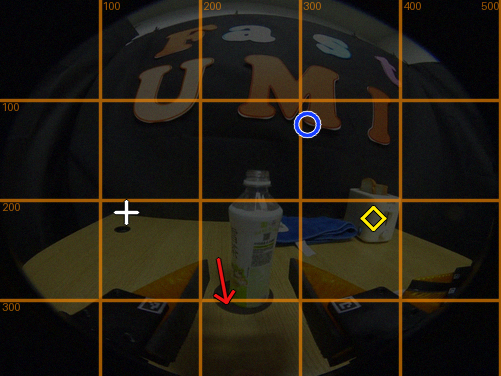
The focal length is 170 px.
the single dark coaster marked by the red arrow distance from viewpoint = 19.6 cm
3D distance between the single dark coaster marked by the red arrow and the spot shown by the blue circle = 58.1 cm
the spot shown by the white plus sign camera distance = 52.2 cm
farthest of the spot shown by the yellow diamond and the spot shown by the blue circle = the spot shown by the blue circle
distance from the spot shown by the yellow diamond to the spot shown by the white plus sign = 87.9 cm
